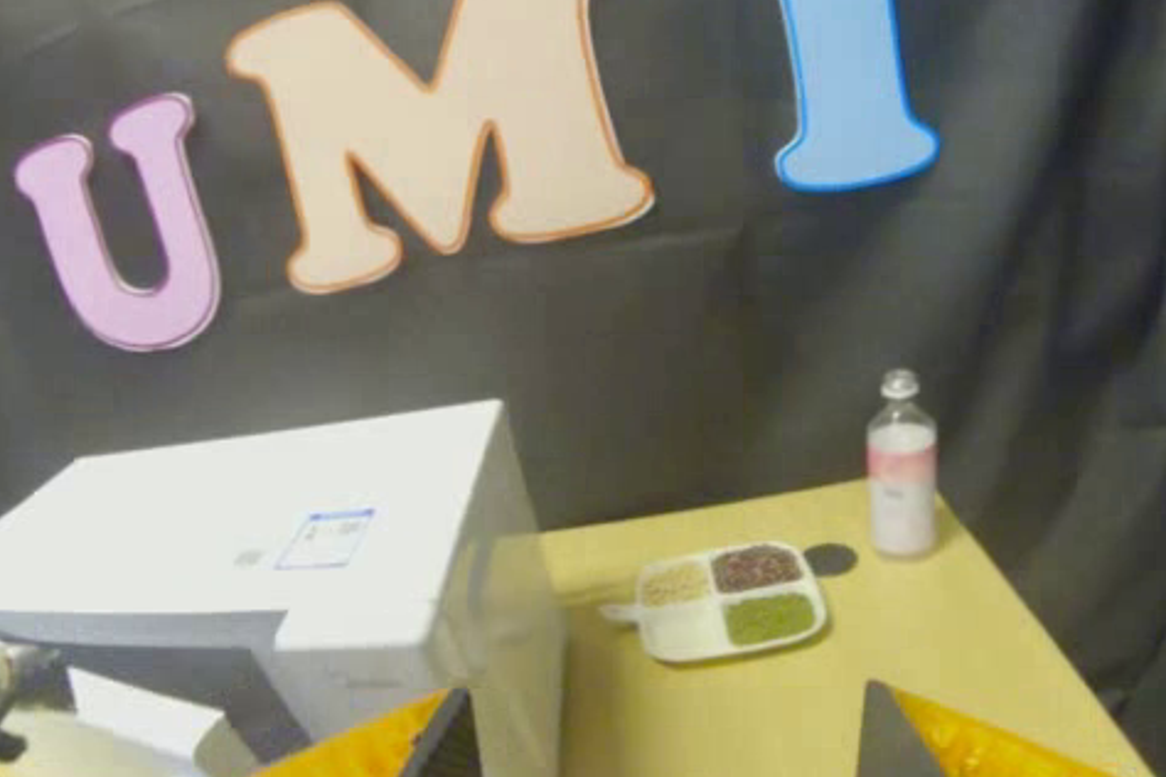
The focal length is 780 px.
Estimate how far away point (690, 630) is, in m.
0.62
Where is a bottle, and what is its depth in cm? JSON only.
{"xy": [904, 461], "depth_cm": 62.5}
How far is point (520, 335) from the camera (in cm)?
73.5
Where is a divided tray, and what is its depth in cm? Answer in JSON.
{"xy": [731, 598], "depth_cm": 64.7}
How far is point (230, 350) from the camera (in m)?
0.73
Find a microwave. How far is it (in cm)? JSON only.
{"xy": [271, 576], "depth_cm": 36.4}
